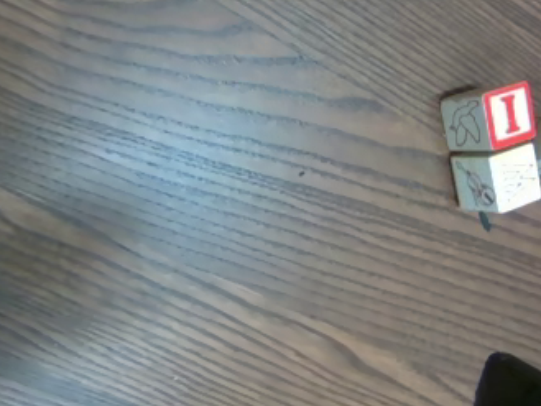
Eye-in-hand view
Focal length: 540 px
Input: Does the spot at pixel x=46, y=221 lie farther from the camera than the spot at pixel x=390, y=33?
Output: No
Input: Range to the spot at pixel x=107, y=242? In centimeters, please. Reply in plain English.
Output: Its depth is about 24.2 cm.
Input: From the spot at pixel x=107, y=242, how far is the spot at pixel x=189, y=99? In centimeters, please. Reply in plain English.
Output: They're about 7.8 cm apart.
